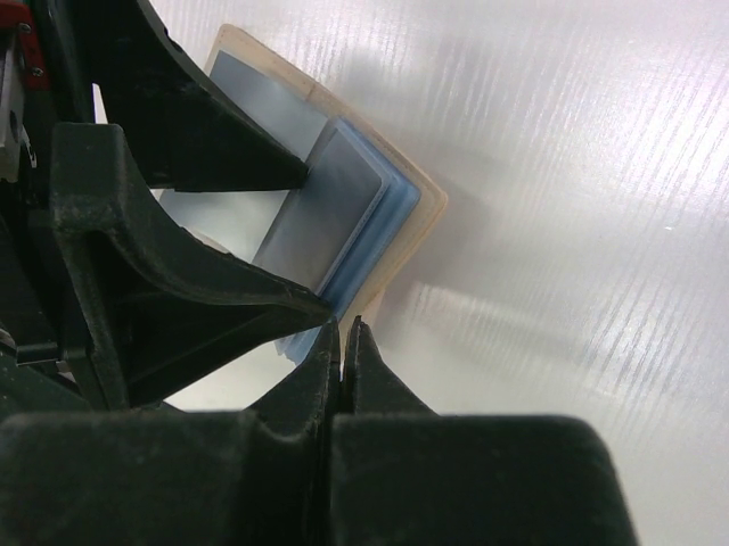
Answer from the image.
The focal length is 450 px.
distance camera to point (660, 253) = 17.2 centimetres
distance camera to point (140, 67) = 14.3 centimetres
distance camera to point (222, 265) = 12.2 centimetres
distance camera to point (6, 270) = 10.0 centimetres
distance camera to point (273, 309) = 15.6 centimetres
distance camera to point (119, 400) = 13.3 centimetres
